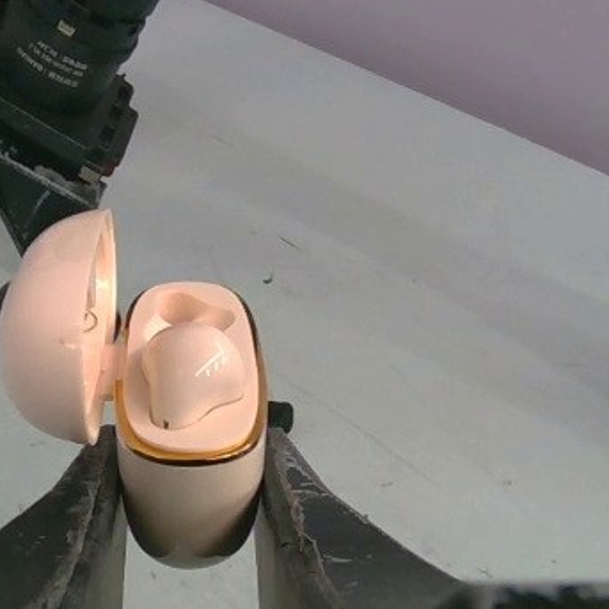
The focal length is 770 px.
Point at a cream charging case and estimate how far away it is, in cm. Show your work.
Pixel: (176, 368)
Opposite edges: (30, 245), (255, 493)
Size in pixels = √((255 - 30)² + (493 - 245)²) = 335 px
True size ≈ 5.0 cm
Distance from the camera = focal length × true size / size in pixels = 770 × 5.0 / 335 = 11.5 cm
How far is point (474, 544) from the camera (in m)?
0.345
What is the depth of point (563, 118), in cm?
70.7
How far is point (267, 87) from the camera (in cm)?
69.4
